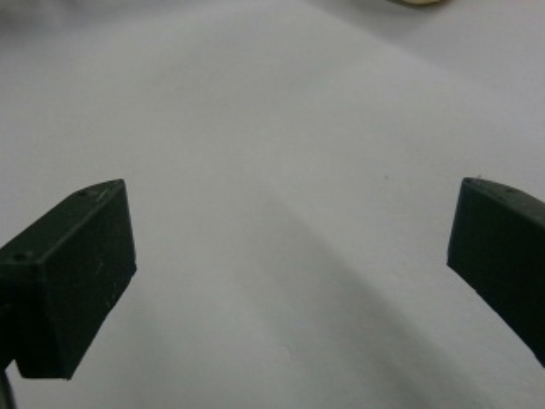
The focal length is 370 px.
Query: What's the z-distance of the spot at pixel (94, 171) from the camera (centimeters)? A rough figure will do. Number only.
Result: 20
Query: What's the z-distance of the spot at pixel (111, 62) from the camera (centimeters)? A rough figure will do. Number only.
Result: 26
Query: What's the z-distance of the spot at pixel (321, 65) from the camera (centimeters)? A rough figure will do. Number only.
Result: 22
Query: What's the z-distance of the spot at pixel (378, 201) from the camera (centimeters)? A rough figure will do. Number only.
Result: 16
